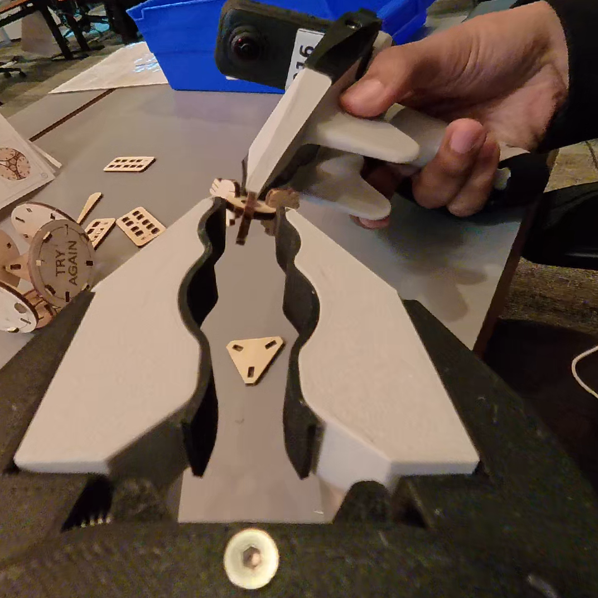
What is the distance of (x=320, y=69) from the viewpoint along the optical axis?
181mm

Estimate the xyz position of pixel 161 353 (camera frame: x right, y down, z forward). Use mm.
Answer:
(-25, 9, 81)

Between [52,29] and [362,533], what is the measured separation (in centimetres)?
515.3

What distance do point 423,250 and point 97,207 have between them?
0.925ft

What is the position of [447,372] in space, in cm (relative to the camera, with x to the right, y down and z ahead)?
(2.5, 1.2, 8.2)

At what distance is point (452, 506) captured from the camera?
65 mm

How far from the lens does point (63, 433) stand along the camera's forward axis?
0.067 m

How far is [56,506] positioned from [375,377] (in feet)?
0.168

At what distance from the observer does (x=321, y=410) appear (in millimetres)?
74

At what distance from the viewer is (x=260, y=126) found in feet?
1.367

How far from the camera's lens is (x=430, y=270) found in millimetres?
245

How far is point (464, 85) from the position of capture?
0.209 m

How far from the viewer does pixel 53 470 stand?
6.3cm

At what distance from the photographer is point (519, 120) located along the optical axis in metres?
0.225

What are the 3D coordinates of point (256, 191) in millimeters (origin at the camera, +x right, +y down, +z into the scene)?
(-15, -39, 154)
